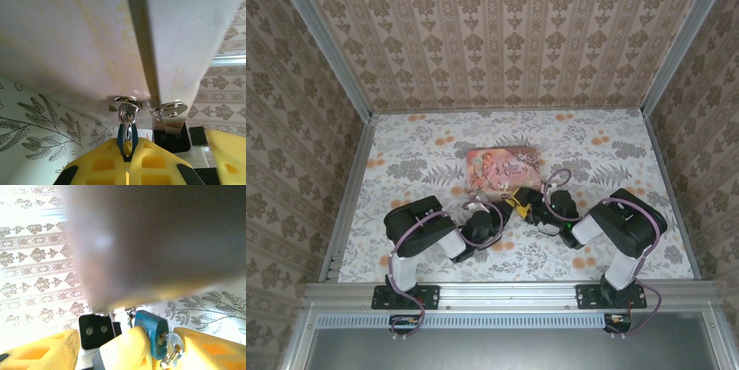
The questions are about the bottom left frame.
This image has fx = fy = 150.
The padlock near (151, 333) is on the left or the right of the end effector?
Right
